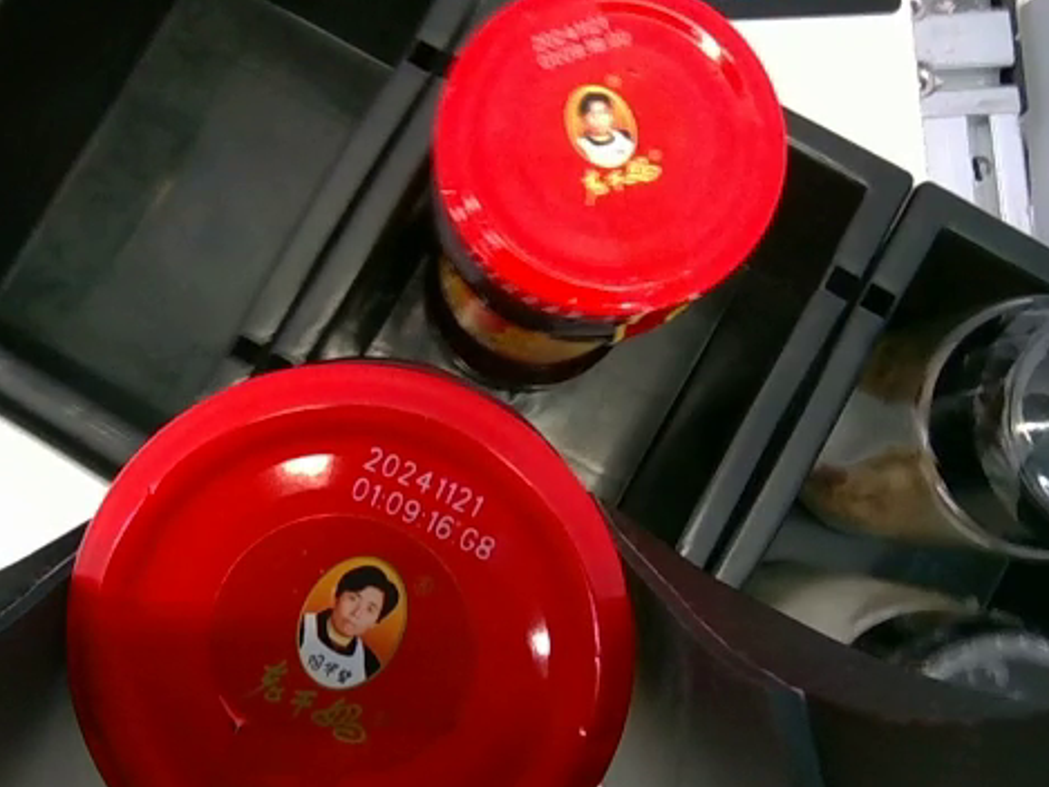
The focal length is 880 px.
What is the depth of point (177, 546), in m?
0.106
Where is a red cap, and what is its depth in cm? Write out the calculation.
Position in the image: (350, 607)
Opposite edges: (70, 641), (631, 641)
Size in the image = 631 - 70 = 561 px
True size ≈ 6.6 cm
Depth = focal length * true size / size in the image = 880 * 6.6 / 561 = 10.4 cm
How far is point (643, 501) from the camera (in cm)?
28.2
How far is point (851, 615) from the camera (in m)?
0.216
